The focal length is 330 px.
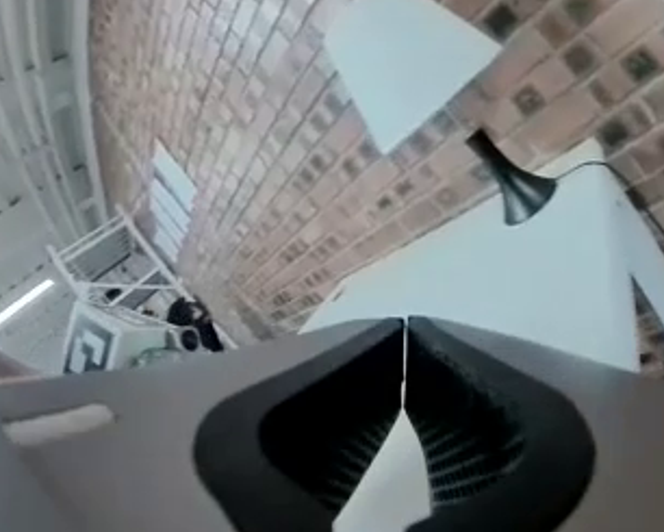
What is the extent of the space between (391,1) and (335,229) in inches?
25.86

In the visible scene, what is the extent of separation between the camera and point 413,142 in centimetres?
57.5

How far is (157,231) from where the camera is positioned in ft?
7.041

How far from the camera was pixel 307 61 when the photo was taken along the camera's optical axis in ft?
1.948

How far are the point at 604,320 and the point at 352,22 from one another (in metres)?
0.391

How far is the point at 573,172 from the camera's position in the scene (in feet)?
1.157

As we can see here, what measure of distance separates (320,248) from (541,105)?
2.452 feet

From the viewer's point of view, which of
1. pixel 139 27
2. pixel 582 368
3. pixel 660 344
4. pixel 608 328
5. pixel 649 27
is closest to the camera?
pixel 582 368

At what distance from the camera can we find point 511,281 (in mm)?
332

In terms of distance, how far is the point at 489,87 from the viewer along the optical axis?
16.37 inches

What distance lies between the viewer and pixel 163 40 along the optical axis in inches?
33.78

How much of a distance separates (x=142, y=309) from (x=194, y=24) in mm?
2544

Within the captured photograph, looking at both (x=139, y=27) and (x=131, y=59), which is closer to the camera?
(x=139, y=27)

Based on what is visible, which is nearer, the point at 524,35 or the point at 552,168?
the point at 524,35

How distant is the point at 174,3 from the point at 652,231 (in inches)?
50.38

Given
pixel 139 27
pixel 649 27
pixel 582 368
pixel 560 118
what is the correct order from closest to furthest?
pixel 582 368, pixel 649 27, pixel 560 118, pixel 139 27

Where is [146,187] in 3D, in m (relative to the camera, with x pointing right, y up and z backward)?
(-1.063, 0.380, -1.775)

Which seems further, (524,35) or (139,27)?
(139,27)

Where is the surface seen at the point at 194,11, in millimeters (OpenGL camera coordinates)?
(-414, 640, -698)

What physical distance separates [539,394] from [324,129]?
70.8 centimetres

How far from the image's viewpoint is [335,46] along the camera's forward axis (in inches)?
13.78

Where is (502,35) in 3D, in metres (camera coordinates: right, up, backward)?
(0.242, 0.325, -0.348)

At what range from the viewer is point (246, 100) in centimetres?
78.9
